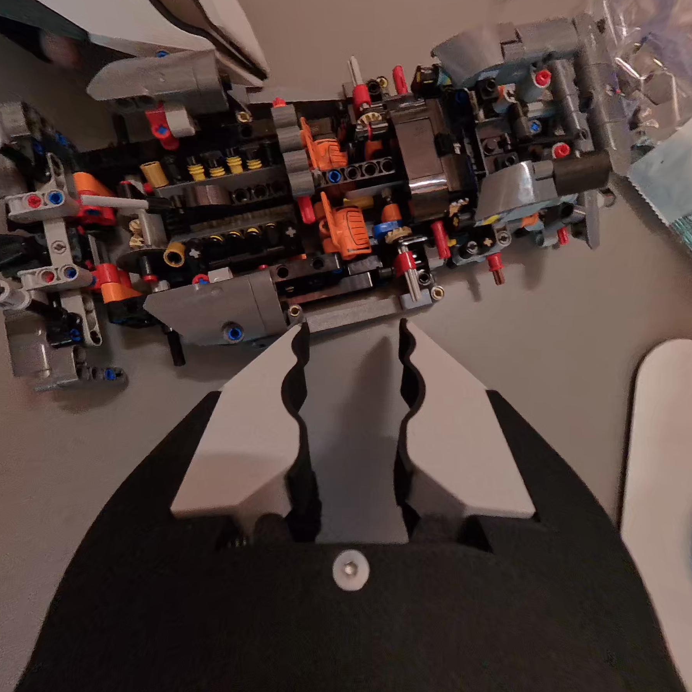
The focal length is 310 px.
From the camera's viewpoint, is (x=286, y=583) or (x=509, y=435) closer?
(x=286, y=583)

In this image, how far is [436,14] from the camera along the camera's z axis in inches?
7.13

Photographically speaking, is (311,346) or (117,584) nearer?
(117,584)

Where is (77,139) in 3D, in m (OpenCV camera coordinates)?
(-0.135, -0.104, 0.165)

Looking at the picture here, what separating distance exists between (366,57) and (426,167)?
100mm

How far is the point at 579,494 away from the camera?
0.063 metres

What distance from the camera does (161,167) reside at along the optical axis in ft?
0.445

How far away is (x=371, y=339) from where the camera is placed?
168 mm

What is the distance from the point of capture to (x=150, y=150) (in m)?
0.142

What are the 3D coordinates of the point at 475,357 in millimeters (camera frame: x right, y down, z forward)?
(72, 7, 171)

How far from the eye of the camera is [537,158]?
0.438 ft

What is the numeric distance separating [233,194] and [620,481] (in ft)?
0.832

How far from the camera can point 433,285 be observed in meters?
0.156

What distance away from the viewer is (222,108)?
0.432 feet

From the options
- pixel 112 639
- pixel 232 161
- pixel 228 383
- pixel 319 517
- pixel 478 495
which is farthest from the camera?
pixel 319 517

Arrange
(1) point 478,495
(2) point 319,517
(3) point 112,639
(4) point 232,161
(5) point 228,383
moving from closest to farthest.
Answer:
(3) point 112,639 → (1) point 478,495 → (5) point 228,383 → (4) point 232,161 → (2) point 319,517

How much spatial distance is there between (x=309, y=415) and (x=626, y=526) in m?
0.187

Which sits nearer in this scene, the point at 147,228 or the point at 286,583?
the point at 286,583

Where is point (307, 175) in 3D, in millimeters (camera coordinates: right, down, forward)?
(-15, -66, 124)

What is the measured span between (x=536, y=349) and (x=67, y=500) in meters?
0.254

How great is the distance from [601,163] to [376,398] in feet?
0.452

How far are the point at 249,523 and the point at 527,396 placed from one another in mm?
163

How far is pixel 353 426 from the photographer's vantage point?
0.164 m
